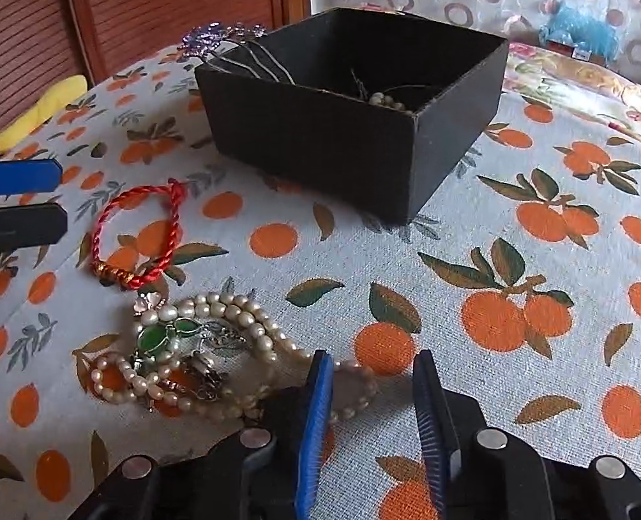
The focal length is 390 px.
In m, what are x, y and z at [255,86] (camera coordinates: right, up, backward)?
(-0.031, 0.077, -0.162)

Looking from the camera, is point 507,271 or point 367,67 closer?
point 507,271

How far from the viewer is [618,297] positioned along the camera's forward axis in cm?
13.2

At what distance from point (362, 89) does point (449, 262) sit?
147mm

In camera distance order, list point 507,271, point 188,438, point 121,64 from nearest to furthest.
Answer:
point 188,438 < point 507,271 < point 121,64

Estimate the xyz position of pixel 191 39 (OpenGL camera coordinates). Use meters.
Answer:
(-0.067, 0.108, -0.167)

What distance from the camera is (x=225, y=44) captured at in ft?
0.598

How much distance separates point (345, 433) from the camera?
116 mm

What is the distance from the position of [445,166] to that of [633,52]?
195.4 cm

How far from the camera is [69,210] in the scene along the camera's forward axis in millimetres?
212

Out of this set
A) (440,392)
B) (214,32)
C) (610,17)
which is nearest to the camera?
(440,392)

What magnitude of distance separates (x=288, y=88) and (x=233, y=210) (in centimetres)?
6.6

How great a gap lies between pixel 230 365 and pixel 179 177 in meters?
0.127

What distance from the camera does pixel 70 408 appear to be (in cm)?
12.8

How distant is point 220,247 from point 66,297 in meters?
0.086

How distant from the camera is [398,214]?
16.4cm

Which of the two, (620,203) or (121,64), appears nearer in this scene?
(620,203)

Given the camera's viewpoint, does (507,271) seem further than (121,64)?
No

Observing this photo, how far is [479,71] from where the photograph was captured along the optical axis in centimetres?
15.7

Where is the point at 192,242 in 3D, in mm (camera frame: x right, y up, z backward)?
(-60, 8, -178)

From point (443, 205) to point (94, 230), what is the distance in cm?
18.6

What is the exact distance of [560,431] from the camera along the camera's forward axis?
10.3 centimetres

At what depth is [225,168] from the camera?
21.4 cm
